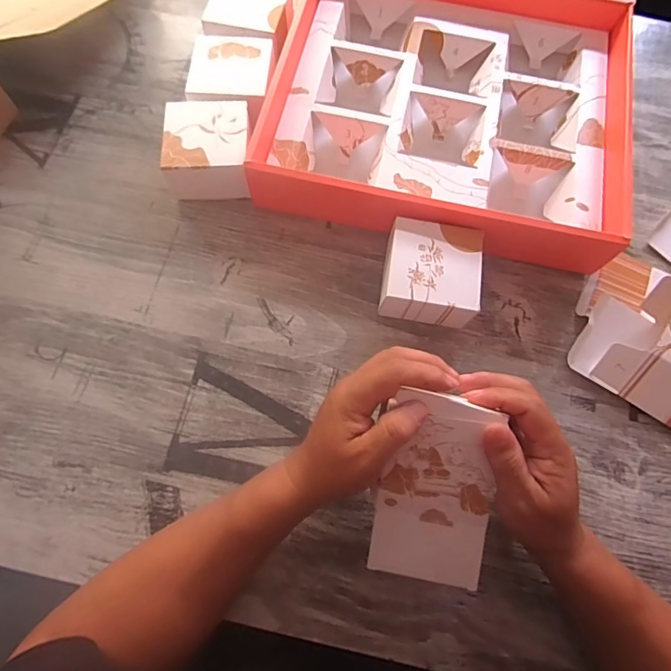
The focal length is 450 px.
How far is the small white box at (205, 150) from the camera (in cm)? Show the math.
Edges: (205, 101), (205, 200)
Actual size ≈ 10.5 cm
Size in the image = 200 - 101 = 99 px
Distance from the camera = focal length * actual size / size in the image = 450 * 10.5 / 99 = 47.7 cm
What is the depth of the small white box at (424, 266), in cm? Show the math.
Edges: (383, 267), (481, 283)
Actual size ≈ 9.8 cm
Size in the image = sqrt((481 - 383)^2 + (283 - 267)^2) = 99 px
Distance from the camera = focal length * actual size / size in the image = 450 * 9.8 / 99 = 44.5 cm
